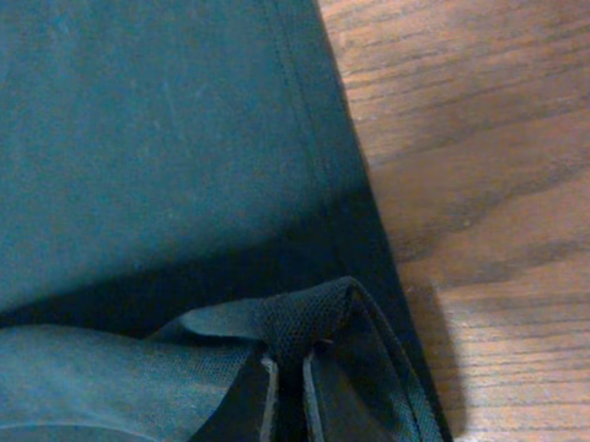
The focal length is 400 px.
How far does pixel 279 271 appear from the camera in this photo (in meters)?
0.156

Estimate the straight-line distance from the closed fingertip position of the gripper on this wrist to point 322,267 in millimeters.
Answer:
61

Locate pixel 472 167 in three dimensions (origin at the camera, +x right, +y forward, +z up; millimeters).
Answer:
(63, 142, 19)

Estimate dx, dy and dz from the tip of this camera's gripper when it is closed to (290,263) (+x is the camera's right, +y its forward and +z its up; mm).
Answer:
(0, 60, 18)

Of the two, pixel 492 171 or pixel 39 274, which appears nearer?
pixel 492 171

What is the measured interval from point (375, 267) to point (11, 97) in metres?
0.200

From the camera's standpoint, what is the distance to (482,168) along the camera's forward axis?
0.141 meters

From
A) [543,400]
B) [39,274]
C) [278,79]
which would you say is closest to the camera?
[543,400]

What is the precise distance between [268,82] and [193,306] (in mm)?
97

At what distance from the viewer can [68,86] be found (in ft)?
0.627

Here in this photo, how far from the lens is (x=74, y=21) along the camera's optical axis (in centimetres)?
19.2

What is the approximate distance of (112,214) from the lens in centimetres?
17.8

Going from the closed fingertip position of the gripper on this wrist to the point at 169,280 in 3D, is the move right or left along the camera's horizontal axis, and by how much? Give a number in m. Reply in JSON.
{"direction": "left", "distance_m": 0.052}

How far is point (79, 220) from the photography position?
0.601ft

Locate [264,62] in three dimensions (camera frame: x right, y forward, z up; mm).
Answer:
(-12, 164, 66)

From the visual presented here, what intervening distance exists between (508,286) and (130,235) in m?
0.151

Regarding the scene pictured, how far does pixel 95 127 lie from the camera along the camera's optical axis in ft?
0.607

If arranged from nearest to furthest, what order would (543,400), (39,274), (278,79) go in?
(543,400), (278,79), (39,274)

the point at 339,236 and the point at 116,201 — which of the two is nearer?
the point at 339,236

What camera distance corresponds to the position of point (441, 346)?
142mm

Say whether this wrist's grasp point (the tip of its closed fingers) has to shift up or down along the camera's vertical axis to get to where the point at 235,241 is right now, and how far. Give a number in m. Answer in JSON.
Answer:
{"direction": "up", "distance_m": 0.026}

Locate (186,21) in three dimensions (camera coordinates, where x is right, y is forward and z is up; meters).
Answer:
(-0.048, 0.175, 0.089)

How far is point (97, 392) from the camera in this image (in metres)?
0.153

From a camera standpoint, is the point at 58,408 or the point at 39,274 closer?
the point at 58,408

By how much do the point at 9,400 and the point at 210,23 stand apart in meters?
0.192

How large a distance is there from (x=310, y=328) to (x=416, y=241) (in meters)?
0.066

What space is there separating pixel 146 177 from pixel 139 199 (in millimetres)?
10
